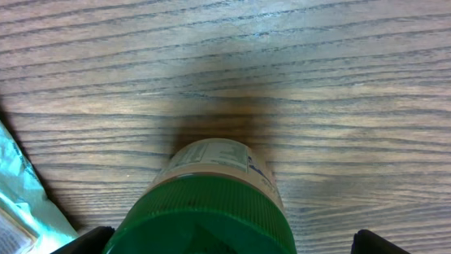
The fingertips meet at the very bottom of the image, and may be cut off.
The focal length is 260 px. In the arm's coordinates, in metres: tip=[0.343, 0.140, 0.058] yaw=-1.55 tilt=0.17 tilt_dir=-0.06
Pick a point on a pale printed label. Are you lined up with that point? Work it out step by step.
Pale printed label: pixel (218, 155)
Spot straight below the gripper: (235, 242)
Error right in the image ≈ -0.006 m
Error up in the image ≈ 0.025 m
Image right, in the arm's axes = (cos(yaw), sin(yaw)) = (cos(-1.55), sin(-1.55)) = (0.021, -1.000)
Image up, in the arm's axes = (-sin(yaw), cos(yaw)) = (1.000, 0.021)
Move = error right · image right + error up · image up = -0.006 · (0.021, -1.000) + 0.025 · (1.000, 0.021) = (0.025, 0.007) m
Goal = tip + move = (0.343, 0.140) + (0.025, 0.007) = (0.368, 0.147) m
Length of the move = √(0.025² + 0.007²) = 0.026 m
Lined up (within 0.02 m)? 0.026 ≥ 0.02, so no
